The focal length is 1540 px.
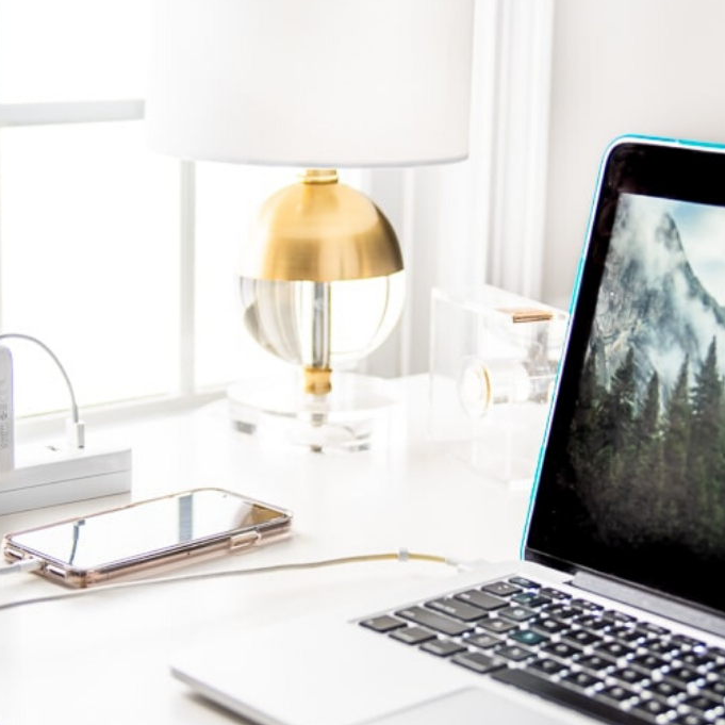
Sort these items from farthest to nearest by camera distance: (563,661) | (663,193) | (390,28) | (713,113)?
1. (713,113)
2. (390,28)
3. (663,193)
4. (563,661)

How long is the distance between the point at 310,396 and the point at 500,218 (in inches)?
19.6

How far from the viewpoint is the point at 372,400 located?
1424 millimetres

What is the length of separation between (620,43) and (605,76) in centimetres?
4

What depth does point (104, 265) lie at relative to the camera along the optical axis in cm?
212

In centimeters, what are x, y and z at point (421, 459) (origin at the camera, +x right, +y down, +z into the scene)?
(5, 8, 127)

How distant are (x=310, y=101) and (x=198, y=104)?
9 cm

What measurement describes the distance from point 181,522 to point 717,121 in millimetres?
817

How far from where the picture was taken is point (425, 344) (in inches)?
72.9

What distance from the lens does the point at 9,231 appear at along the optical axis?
173 cm

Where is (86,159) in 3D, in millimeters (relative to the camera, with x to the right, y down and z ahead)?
(-322, -237, 1794)

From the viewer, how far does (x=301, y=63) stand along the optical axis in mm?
1189

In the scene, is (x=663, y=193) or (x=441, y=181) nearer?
(x=663, y=193)

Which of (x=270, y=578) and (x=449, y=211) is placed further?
(x=449, y=211)

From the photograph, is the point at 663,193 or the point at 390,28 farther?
the point at 390,28

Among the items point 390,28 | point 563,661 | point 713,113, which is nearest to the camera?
point 563,661

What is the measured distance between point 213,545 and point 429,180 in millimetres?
884

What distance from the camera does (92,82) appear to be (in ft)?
5.46

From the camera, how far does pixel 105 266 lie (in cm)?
214

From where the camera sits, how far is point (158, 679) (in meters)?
0.81

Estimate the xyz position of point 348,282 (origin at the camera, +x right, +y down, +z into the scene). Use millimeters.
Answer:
(-12, -69, 1321)

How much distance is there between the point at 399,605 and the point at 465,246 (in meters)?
0.95

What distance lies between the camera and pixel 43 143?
5.67ft
